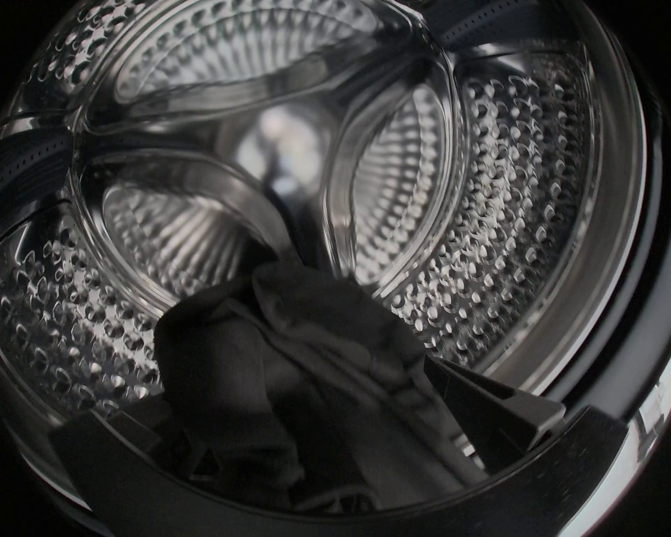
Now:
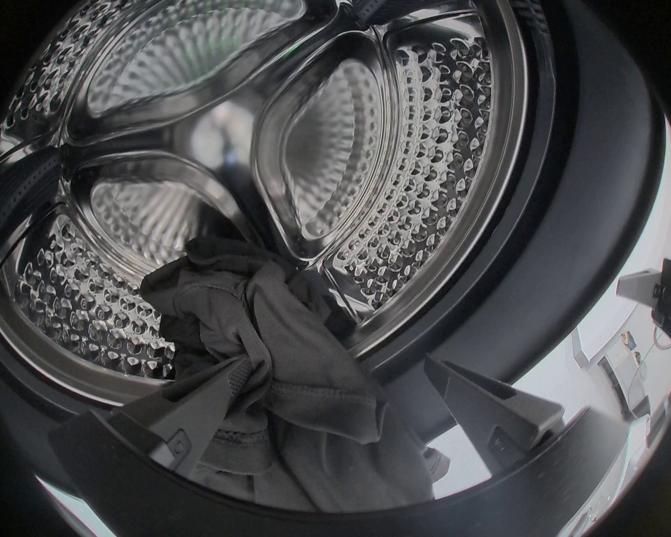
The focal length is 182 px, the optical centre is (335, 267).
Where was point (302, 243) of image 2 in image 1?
[352, 285]
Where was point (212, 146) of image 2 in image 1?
[267, 155]
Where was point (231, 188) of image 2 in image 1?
[282, 210]
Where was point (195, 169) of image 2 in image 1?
[240, 181]
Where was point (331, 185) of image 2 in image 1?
[391, 220]
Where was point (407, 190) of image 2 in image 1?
[475, 229]
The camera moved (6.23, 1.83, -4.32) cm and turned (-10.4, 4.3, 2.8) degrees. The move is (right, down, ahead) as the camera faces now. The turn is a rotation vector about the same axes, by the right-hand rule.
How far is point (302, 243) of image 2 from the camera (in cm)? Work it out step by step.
Same point in image 1: (352, 285)
Lens distortion: small
With the camera's turn undone = (352, 285) rotated by (10.4, -4.3, -2.8) degrees = (338, 251)
Disparity in x = 338 - 302 = 36 px
Pixels from centre = 338 - 335 = 3 px
Depth = (focal length × move right - pixels from centre × move ahead) / disparity = (182 × 6.23 - 3 × (-4.32)) / 36 = (1133.86 - (-12.96)) / 36 = 1146.82 / 36 = 31.9 cm
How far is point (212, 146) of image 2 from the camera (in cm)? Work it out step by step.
Same point in image 1: (267, 155)
Lens distortion: too large to triangulate
Estimated depth ≈ 15.2 cm
